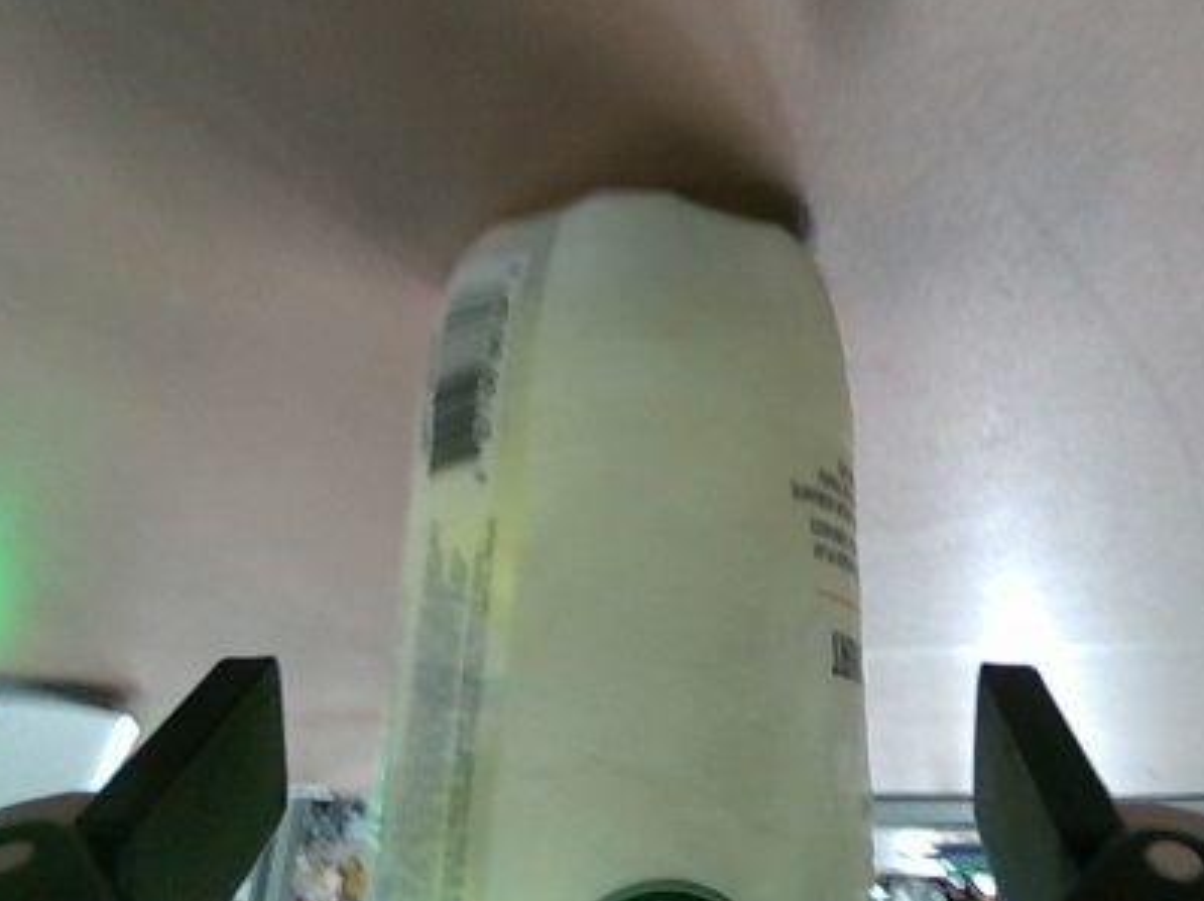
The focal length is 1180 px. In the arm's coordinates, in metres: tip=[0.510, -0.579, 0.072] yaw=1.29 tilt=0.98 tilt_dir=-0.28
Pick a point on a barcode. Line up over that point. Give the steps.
Barcode: at (482, 309)
Going straight down, the gripper lands at: (639, 209)
Offset right in the picture ~ -0.024 m
Offset up in the picture ~ 0.008 m, ignoring height (the point only appears below the landing spot because of the viewpoint)
Picture right, in the arm's axes = (cos(yaw), sin(yaw)) = (cos(1.29), sin(1.29)) = (0.277, 0.961)
Picture up, in the arm's axes = (-sin(yaw), cos(yaw)) = (-0.961, 0.277)
Move = offset right * picture right + offset up * picture up = -0.024 * (0.277, 0.961) + 0.008 * (-0.961, 0.277) = (-0.014, -0.021) m
New position = tip + move = (0.510, -0.579) + (-0.014, -0.021) = (0.496, -0.600) m
Distance to move = sqrt((-0.014)**2 + (-0.021)**2) = 0.025 m
Lined up before the move (within 0.02 m)? 0.025 >= 0.02, so no
